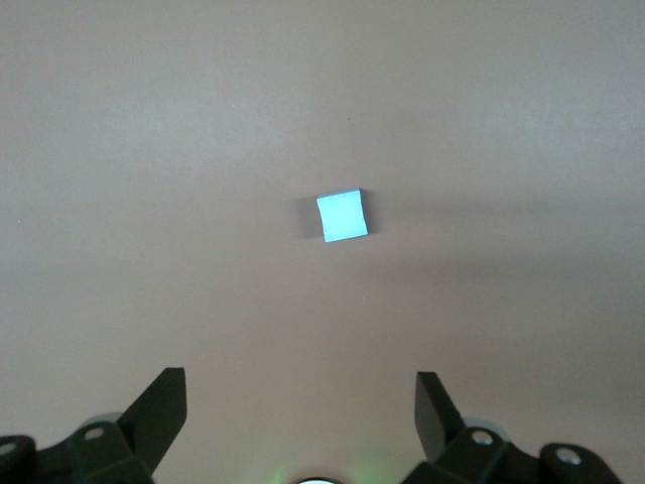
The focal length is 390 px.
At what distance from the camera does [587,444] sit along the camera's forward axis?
2.142 ft

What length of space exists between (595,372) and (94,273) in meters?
0.824

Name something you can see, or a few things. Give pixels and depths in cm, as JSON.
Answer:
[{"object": "blue block", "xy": [343, 216], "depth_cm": 54.1}]

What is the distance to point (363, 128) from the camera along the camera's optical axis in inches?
22.26

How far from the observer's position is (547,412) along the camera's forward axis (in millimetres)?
645

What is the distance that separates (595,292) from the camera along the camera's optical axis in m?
0.602

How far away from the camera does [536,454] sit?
633 mm

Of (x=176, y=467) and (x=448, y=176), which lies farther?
(x=176, y=467)

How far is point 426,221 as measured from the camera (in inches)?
23.19

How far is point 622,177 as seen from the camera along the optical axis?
0.567 meters

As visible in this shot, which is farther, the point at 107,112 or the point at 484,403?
the point at 484,403

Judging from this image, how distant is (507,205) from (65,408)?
31.69 inches

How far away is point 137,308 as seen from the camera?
0.630m

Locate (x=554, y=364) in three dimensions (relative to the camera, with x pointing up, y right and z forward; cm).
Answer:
(-19.1, 37.1, 62.8)

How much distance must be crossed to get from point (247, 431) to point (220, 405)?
0.214ft

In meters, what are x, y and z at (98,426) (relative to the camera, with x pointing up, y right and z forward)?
(-0.051, -0.064, 0.109)

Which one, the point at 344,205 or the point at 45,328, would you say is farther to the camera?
the point at 45,328

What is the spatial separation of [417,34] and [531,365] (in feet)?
1.760
